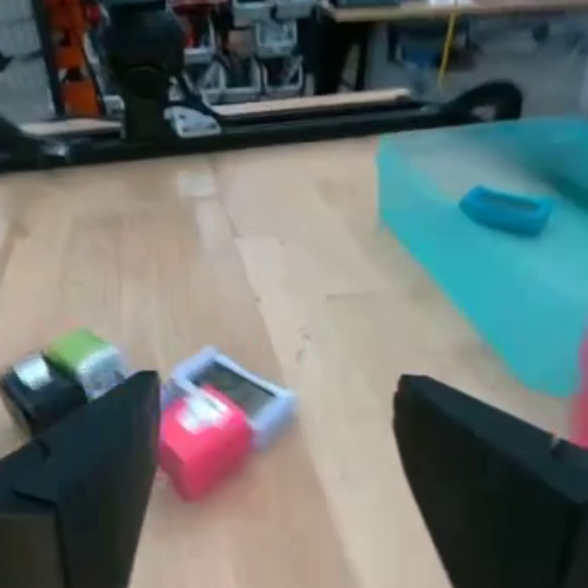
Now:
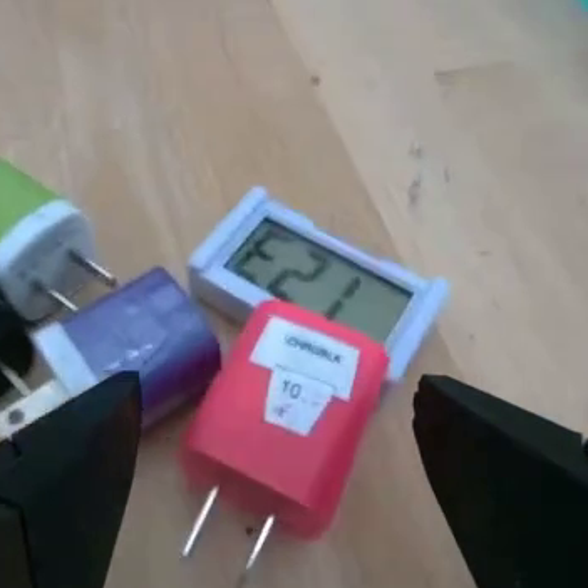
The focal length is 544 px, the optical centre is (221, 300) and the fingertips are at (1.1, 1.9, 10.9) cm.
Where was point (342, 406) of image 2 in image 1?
[216, 427]
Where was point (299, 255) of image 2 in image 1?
[227, 378]
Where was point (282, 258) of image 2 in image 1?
[216, 378]
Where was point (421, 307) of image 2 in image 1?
[278, 401]
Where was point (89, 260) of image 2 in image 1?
[123, 375]
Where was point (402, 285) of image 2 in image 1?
[271, 392]
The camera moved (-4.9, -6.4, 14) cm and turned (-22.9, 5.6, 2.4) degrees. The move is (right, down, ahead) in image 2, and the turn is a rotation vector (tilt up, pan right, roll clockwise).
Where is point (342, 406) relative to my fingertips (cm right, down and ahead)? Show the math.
Match in image 1: (216, 427)
Lens distortion: small
With the camera's turn undone = (216, 427) rotated by (22.9, -5.6, -2.4) degrees = (163, 208)
Shift in y = 208 − 406 = -198 px
Pixels from centre = 208 − 300 = -92 px
Depth = (focal length × move down − pixels from centre × move ahead) / shift = (544 × (-6.4) − (-92) × 14) / (-198) = (-3481.6 − (-1288)) / (-198) = -2193.6 / (-198) = 11.1 cm
Right of the camera = (x − centre x) × depth / focal length = (342 − 221) × 11.1 / 544 = 2.5 cm
Down from the camera = (y − centre y) × depth / focal length = (406 − 300) × 11.1 / 544 = 2.2 cm
From the fingertips = (right, down, depth) − fingertips = (2.5, 2.2, 11.1) − (1.1, 1.9, 10.9) = (1.4, 0.3, 0.2) cm
Between the fingers? yes
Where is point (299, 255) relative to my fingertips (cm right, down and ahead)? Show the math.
Match in image 1: (227, 378)
Lens distortion: small
With the camera's turn undone = (227, 378) rotated by (22.9, -5.6, -2.4) degrees = (171, 157)
Shift in x = 171 − 299 = -128 px
Pixels from centre = 171 − 221 = -50 px
Depth = (focal length × move right − pixels from centre × move ahead) / shift = (544 × (-4.9) − (-50) × 14) / (-128) = (-2665.6 − (-700)) / (-128) = -1965.6 / (-128) = 15.4 cm
Right of the camera = (x − centre x) × depth / focal length = (299 − 221) × 15.4 / 544 = 2.2 cm
Down from the camera = (y − centre y) × depth / focal length = (255 − 300) × 15.4 / 544 = -1.3 cm
From the fingertips = (right, down, depth) − fingertips = (2.2, -1.3, 15.4) − (1.1, 1.9, 10.9) = (1.1, -3.2, 4.5) cm
Between the fingers? no
